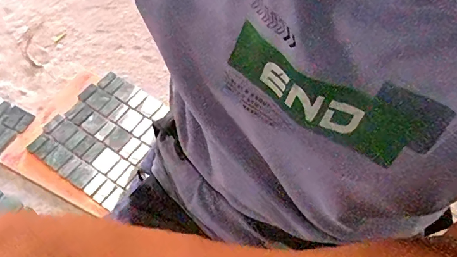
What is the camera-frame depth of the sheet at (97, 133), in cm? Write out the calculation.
Opposite edges: (138, 86), (67, 180)
Real size parallel to the image plane ≈ 28.6 cm
Size in pixels = sqrt((138 - 67)^2 + (180 - 86)^2) = 118 px
Focal length ≈ 390 px
Distance from the camera = focal length * real size / size in pixels = 390 * 28.6 / 118 = 94.5 cm
